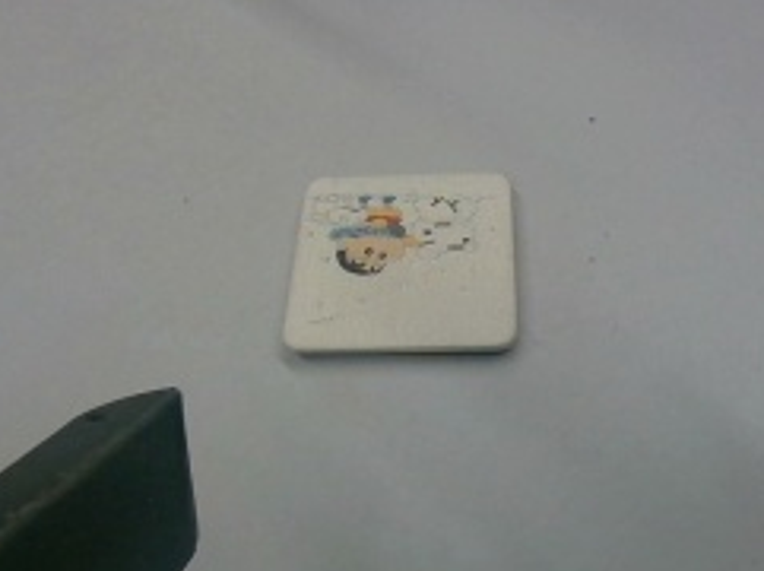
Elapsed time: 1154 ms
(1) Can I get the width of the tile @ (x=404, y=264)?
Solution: 2.3 inches
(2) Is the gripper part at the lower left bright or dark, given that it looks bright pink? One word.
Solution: Dark
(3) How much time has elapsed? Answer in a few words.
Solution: 1154 ms
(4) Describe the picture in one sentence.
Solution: A pale square tile with a small upside-down cartoon figure printed on it lies on a plain whitish-grey surface, with a dark gripper finger at the lower left.
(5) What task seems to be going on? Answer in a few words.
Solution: Probably picking up the tile
